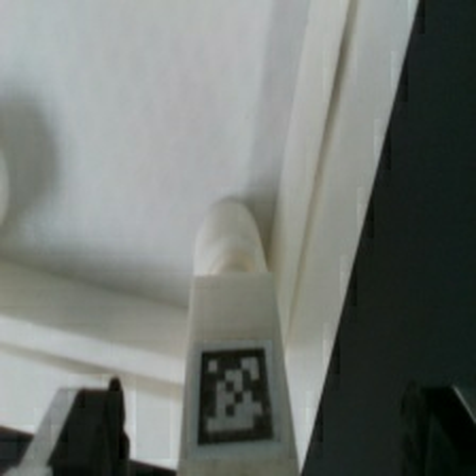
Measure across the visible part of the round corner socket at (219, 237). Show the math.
Actual size ~ 2.8 cm
Edge pixels: (196, 239), (257, 234)
Size in the image = sqrt((257 - 196)**2 + (239 - 234)**2) = 61 px
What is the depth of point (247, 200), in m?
0.16
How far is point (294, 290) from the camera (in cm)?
14.0
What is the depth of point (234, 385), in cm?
9.7
